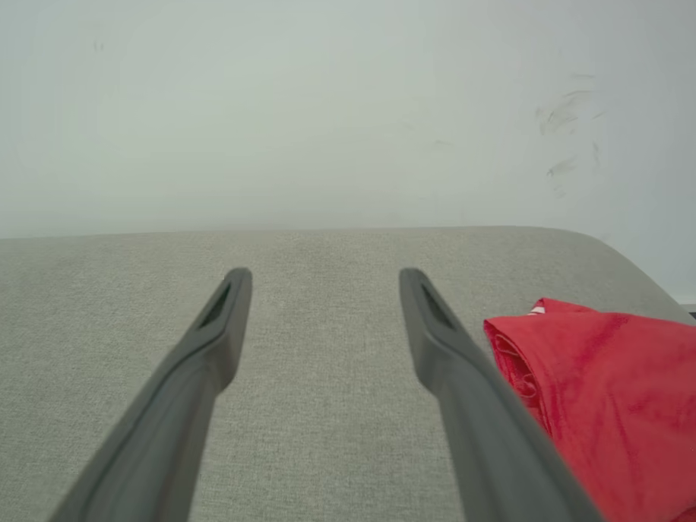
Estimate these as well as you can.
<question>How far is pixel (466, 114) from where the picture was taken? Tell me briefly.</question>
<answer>Pixel (466, 114) has a depth from the camera of 60.9 cm.</answer>
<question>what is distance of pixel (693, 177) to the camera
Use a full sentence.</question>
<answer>In this image, the depth of pixel (693, 177) is roughly 66.0 cm.</answer>
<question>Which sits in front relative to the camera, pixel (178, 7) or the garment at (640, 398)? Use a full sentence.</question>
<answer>Of pixel (178, 7) and the garment at (640, 398), the lower depth value goes to the garment at (640, 398).</answer>
